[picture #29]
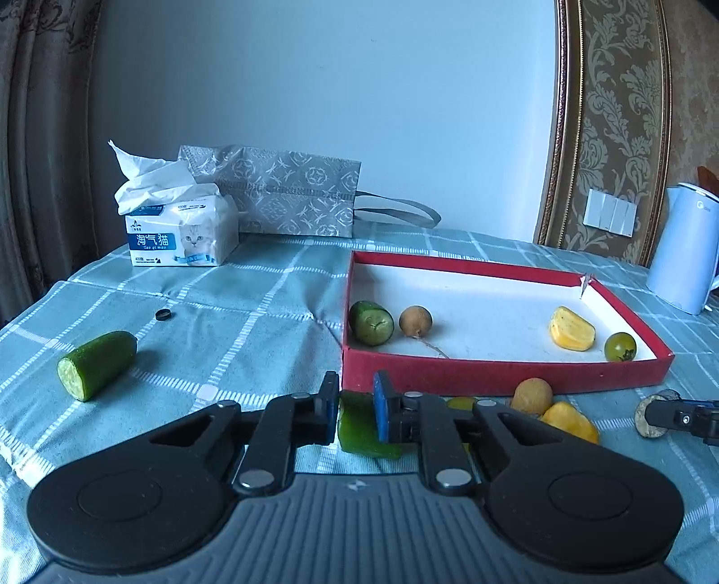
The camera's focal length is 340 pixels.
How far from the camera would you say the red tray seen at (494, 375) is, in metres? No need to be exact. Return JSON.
{"answer_m": 0.20}
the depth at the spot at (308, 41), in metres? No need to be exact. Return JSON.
{"answer_m": 0.61}
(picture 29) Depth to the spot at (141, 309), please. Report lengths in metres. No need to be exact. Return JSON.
{"answer_m": 0.28}
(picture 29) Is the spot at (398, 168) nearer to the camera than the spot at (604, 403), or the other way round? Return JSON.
{"answer": "spot at (604, 403)"}
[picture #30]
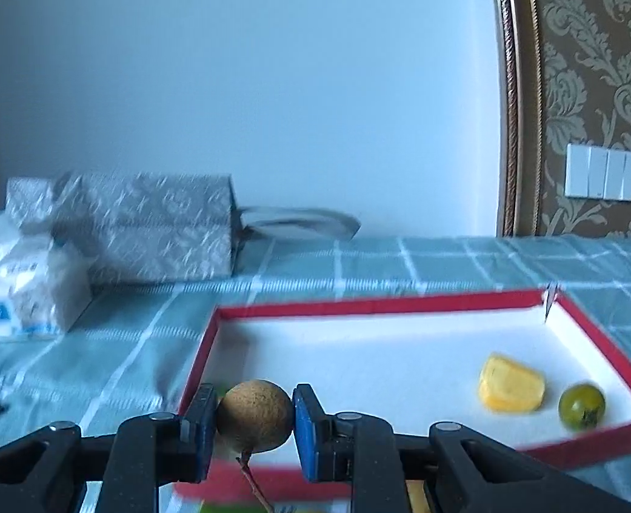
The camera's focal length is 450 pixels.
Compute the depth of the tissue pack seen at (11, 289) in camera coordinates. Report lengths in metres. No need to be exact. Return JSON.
{"answer_m": 0.36}
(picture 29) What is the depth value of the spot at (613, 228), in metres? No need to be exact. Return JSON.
{"answer_m": 0.65}
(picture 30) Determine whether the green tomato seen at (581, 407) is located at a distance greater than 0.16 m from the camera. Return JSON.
{"answer": true}
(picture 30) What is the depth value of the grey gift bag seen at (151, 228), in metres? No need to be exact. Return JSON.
{"answer_m": 0.50}
